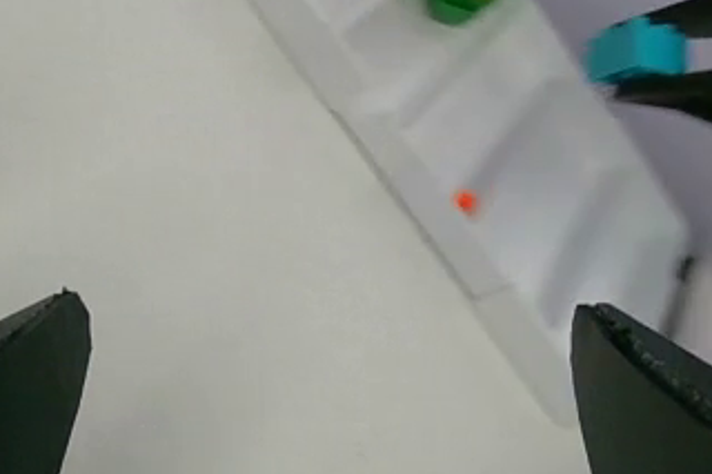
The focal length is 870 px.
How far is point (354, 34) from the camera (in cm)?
64.1
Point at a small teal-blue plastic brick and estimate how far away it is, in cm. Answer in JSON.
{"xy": [635, 50], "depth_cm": 37.9}
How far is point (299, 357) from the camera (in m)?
0.51
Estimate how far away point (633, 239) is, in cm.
80.3
